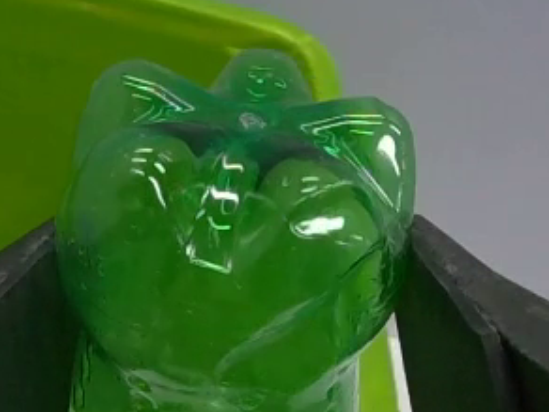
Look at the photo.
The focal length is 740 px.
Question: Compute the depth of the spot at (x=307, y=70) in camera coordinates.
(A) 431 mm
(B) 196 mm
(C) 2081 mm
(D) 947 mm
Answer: (A) 431 mm

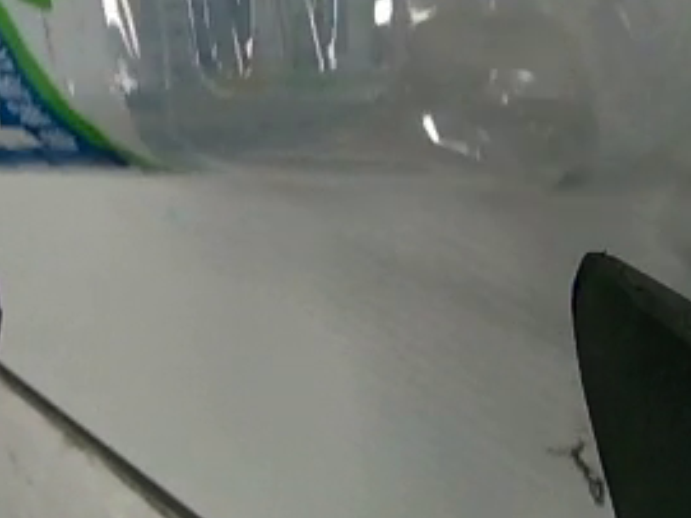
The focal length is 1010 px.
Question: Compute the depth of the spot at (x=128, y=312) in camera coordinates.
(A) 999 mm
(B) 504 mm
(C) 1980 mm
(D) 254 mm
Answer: (D) 254 mm

